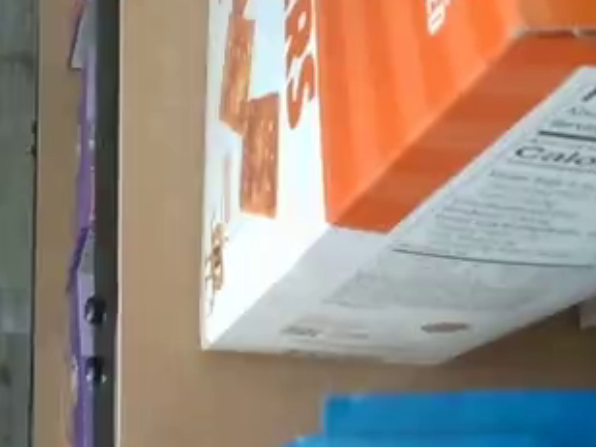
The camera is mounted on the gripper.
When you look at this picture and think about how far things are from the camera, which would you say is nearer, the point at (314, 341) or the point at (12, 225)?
point at (314, 341)
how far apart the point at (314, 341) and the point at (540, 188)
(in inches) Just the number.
5.1
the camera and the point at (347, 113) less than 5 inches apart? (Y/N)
N.
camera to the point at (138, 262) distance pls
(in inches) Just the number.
13.1
